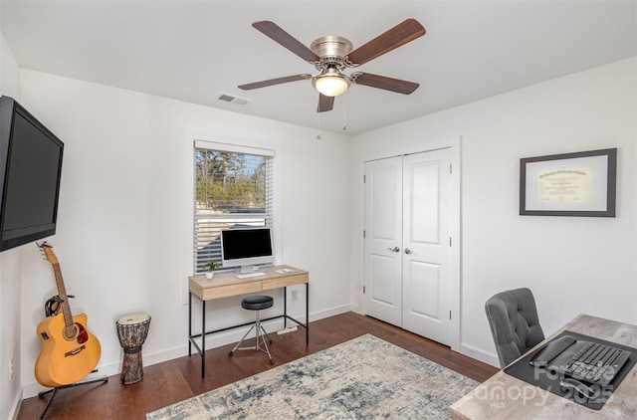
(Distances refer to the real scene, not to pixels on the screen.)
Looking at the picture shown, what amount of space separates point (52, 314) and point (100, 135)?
1.48 meters

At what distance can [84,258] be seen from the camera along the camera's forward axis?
8.67ft

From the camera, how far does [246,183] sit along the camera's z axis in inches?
144

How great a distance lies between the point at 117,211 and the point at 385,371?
110 inches

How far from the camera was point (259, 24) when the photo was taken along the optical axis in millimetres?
1312

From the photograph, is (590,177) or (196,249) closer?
(590,177)

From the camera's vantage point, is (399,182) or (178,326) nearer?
(178,326)

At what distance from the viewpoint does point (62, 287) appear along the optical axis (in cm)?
232

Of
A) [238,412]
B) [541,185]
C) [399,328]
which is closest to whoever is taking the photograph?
[238,412]

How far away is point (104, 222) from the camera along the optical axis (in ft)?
8.96

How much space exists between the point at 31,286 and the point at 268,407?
204cm

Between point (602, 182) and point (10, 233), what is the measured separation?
12.0 ft

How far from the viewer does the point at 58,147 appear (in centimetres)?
208

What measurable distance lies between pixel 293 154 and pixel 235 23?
219cm

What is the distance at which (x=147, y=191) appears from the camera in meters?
2.95

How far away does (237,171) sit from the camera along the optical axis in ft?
11.7

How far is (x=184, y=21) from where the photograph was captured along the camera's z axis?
1802 millimetres

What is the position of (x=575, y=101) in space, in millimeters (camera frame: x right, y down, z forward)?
(2036, -862, 2479)

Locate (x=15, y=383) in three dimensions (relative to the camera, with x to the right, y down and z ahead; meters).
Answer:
(-2.15, 1.23, 2.22)

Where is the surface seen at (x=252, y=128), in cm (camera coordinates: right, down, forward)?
(-77, -94, 362)

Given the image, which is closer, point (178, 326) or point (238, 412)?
point (238, 412)

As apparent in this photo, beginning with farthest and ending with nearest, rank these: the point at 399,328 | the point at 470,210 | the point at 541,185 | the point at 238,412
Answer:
1. the point at 399,328
2. the point at 470,210
3. the point at 541,185
4. the point at 238,412

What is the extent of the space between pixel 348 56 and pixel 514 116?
1.98m
